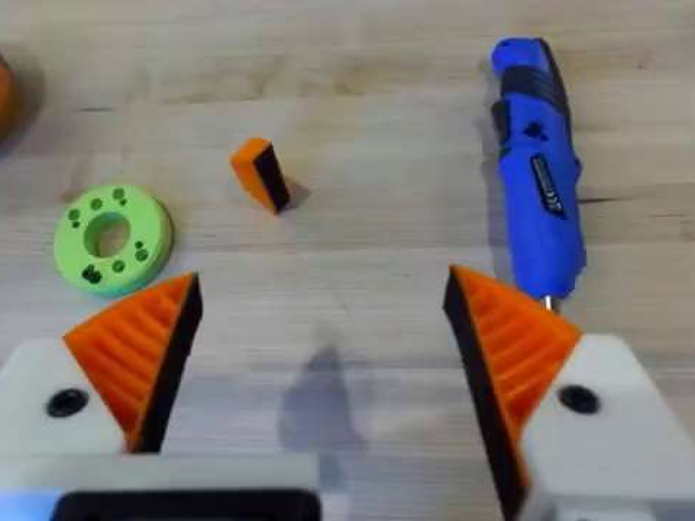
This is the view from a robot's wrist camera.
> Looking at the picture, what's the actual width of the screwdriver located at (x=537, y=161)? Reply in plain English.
About 55 mm across.
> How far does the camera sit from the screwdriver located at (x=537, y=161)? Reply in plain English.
I'd say 365 mm.
